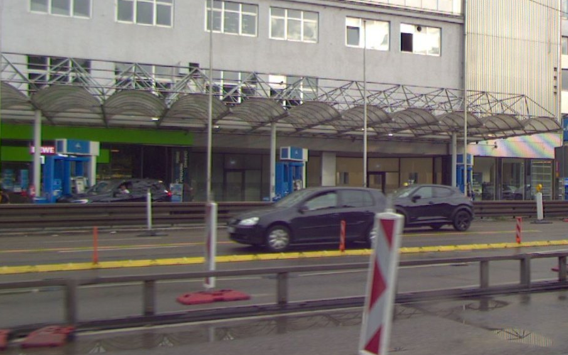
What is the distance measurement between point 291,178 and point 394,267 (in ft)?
84.3

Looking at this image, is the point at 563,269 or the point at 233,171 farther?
the point at 233,171

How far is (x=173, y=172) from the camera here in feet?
116

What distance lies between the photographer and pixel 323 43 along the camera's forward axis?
1474 inches

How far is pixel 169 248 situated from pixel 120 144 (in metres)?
21.3

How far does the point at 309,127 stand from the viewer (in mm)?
34658

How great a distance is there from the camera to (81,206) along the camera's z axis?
71.3 ft

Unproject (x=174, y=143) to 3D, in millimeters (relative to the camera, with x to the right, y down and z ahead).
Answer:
(-5819, -1788, 35332)

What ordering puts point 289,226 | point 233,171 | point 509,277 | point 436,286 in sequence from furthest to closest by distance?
1. point 233,171
2. point 289,226
3. point 509,277
4. point 436,286

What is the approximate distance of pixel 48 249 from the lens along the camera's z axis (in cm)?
1422

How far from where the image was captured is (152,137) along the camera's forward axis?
3473 centimetres

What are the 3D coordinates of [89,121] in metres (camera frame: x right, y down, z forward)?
(-9.81, -2.77, 34.02)

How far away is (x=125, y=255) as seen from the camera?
12.4m

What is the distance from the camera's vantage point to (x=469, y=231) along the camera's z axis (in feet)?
58.4

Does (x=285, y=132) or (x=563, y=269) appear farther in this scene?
(x=285, y=132)

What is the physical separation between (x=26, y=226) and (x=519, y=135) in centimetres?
3113

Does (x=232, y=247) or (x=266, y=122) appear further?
(x=266, y=122)

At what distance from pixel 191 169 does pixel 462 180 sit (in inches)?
771

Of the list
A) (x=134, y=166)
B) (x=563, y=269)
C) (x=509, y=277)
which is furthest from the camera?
(x=134, y=166)

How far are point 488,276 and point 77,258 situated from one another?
24.4 ft

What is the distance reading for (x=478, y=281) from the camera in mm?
8448

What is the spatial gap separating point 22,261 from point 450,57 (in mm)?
33182

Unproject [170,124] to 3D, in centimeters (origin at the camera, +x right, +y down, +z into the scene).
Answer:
(-604, -280, 3538)
